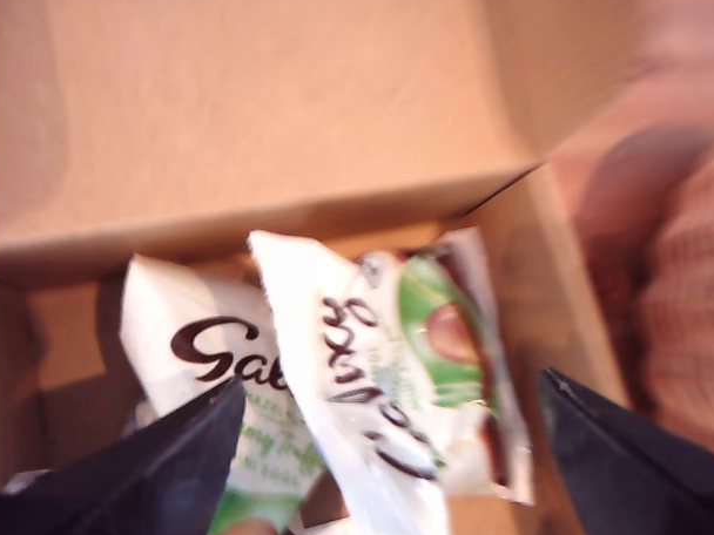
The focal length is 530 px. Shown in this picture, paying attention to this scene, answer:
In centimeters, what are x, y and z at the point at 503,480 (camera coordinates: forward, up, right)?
(21.0, -8.5, 5.8)

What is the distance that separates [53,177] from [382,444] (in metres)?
0.13

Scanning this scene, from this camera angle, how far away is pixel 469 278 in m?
0.22

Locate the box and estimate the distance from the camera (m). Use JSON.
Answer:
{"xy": [224, 101], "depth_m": 0.184}

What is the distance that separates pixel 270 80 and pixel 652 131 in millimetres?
248

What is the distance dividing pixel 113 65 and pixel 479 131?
132 millimetres

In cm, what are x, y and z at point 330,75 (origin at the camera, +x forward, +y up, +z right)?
(19.5, 7.0, -1.0)

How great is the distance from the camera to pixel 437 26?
0.677 ft

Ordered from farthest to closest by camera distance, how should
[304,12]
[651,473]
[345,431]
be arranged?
1. [304,12]
2. [345,431]
3. [651,473]

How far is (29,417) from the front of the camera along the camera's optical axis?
19.5 cm

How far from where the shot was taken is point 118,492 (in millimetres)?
82

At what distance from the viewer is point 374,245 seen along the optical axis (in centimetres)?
25.7

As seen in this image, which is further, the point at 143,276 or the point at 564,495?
the point at 564,495

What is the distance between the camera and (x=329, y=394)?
158mm

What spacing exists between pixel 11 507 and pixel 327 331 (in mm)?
108

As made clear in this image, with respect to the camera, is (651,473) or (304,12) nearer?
(651,473)

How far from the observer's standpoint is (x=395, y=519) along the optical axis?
0.521ft

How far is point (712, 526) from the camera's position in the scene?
72mm
